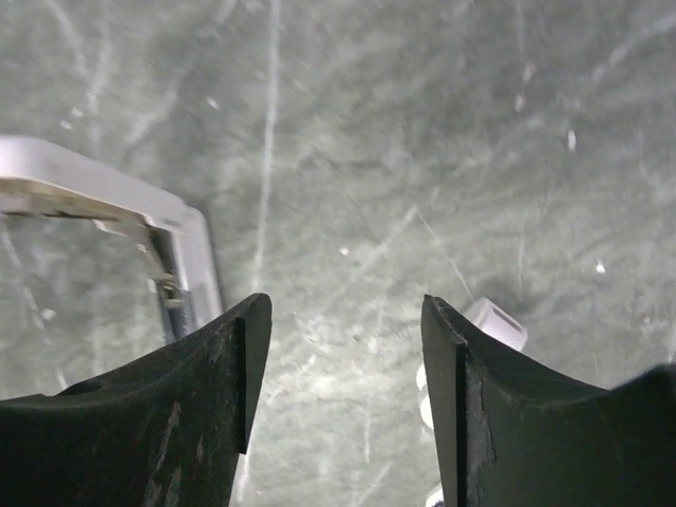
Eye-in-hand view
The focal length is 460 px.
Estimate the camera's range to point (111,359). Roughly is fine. Somewhere near 30 cm.
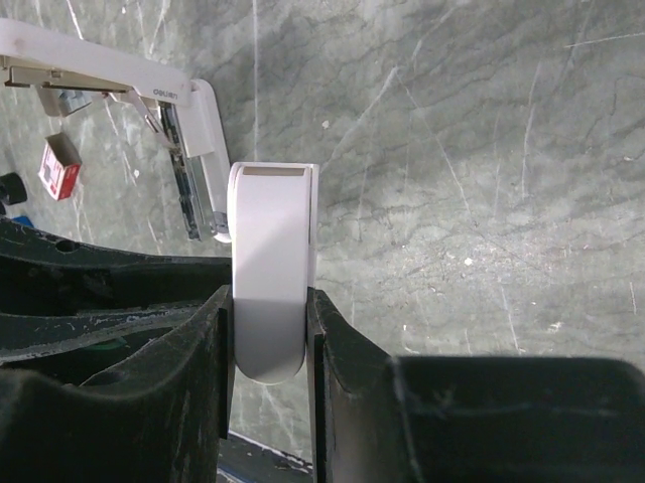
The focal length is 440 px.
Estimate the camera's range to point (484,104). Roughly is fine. Somewhere near 18 cm.
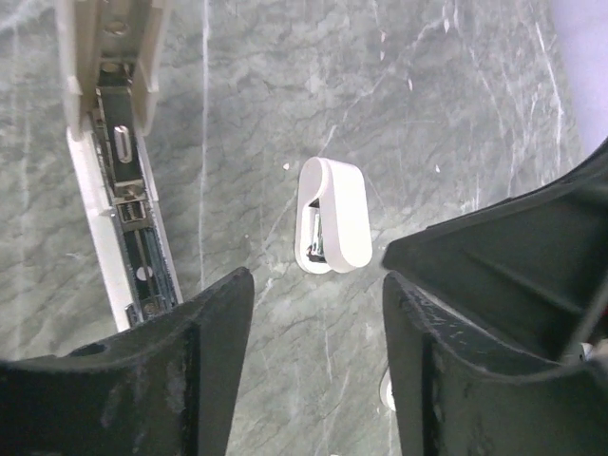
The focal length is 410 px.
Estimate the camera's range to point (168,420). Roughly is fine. Somewhere near 7 cm.
